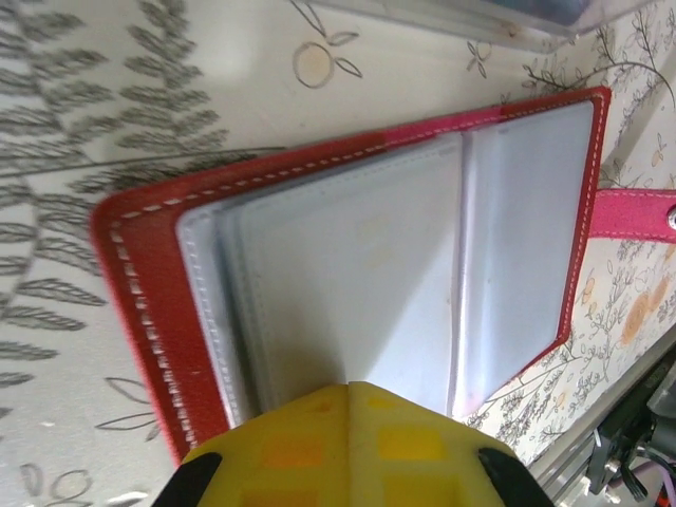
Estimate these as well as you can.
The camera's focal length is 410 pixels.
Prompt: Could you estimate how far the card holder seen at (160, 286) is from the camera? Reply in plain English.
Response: About 6.6 centimeters.

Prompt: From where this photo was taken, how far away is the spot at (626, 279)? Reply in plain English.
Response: Looks like 23.6 centimeters.

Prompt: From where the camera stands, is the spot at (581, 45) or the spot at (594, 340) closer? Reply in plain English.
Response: The spot at (581, 45) is the nearer one.

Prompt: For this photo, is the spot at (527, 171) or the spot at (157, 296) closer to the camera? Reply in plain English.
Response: The spot at (157, 296) is the nearer one.

